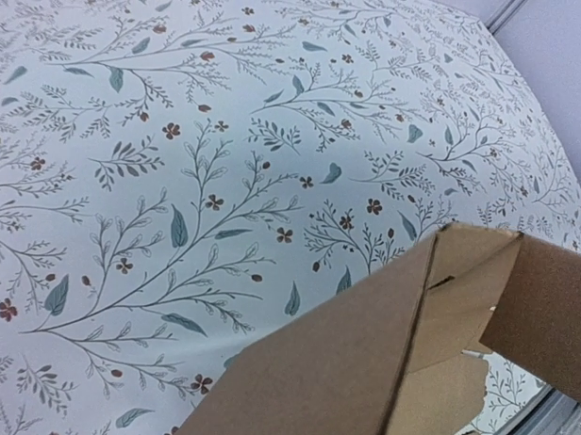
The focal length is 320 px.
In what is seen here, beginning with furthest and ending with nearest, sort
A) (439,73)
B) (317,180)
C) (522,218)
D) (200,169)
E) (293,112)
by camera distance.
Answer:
(439,73) > (522,218) > (293,112) > (317,180) > (200,169)

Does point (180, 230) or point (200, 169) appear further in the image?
point (200, 169)

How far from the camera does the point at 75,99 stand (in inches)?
9.79

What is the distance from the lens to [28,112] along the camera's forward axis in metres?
0.230

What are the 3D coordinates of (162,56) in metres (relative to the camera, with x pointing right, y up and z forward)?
(-0.134, 0.169, 0.291)

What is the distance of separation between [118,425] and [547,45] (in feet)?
3.136

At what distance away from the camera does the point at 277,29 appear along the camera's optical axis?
35.1 cm

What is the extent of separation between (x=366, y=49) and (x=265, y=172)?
0.818 feet

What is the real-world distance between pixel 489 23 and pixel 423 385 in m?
0.838

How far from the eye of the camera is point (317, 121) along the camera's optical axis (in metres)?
0.312

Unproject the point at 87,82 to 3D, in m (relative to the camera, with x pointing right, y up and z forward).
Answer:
(-0.203, 0.135, 0.258)

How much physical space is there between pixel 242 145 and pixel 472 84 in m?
0.408

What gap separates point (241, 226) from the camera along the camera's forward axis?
0.253 meters

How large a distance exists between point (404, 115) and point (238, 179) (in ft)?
0.719

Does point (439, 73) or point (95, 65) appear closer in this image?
point (95, 65)

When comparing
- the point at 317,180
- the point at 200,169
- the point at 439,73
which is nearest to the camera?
the point at 200,169

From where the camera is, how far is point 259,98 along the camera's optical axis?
0.303 m

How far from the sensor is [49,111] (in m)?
0.237

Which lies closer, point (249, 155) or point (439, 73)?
point (249, 155)

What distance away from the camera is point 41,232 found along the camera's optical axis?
0.203m

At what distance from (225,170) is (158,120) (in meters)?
0.081

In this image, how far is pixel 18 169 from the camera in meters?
0.211

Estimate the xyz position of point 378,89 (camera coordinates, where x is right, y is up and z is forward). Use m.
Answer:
(0.106, 0.154, 0.358)
